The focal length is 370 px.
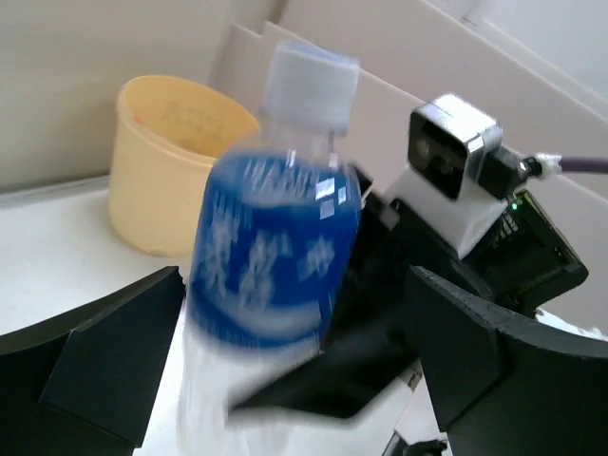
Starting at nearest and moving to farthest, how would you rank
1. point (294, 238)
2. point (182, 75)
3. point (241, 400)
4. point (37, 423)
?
point (37, 423), point (294, 238), point (241, 400), point (182, 75)

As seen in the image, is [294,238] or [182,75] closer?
[294,238]

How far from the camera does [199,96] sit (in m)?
0.69

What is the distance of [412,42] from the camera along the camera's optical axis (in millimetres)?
683

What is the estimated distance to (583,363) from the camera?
54 millimetres

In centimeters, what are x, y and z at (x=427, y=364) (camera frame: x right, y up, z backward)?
(4.1, -4.4, -12.4)

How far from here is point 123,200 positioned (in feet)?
1.99

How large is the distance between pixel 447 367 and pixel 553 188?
0.61m

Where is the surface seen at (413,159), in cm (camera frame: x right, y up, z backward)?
(5.9, 4.1, -20.6)

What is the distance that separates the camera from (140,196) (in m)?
0.58

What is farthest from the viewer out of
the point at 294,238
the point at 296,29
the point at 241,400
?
the point at 296,29

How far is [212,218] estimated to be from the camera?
0.418ft

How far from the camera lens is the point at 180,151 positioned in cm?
51.6

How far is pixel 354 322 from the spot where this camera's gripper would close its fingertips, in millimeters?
79

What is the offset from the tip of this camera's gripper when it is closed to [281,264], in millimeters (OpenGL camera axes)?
(-3, 6, 21)

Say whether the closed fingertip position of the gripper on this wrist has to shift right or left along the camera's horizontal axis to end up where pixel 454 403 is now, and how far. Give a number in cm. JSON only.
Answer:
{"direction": "right", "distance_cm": 4.7}

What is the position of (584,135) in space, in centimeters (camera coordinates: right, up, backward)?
(43.7, 15.4, -57.7)

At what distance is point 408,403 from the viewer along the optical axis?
70.1cm

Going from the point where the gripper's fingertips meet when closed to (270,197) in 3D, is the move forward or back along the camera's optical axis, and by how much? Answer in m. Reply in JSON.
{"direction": "back", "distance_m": 0.029}

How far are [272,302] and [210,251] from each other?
2.9cm

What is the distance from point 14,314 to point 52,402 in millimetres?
546

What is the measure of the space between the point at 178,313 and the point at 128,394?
42 mm

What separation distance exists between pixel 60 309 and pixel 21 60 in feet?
1.18

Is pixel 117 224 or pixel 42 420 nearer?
pixel 42 420

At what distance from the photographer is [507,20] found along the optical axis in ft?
3.83

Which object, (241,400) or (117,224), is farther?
(117,224)

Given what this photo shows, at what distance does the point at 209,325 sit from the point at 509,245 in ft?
0.61
